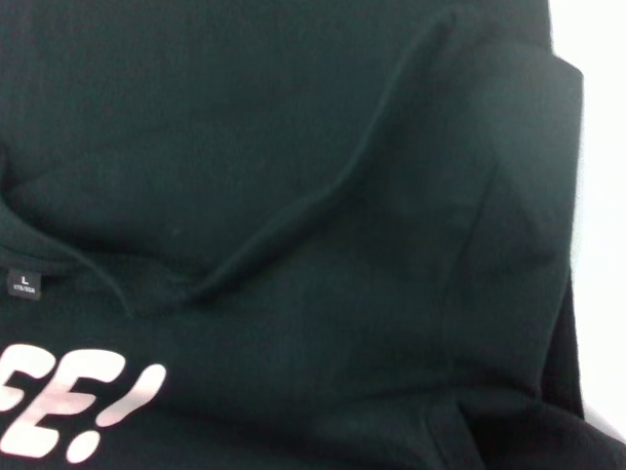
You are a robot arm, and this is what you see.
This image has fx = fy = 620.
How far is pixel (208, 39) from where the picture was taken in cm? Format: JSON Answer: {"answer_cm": 31.5}
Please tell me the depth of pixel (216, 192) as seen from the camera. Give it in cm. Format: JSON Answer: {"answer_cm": 30.3}
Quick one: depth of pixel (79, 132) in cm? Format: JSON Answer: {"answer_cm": 32.2}
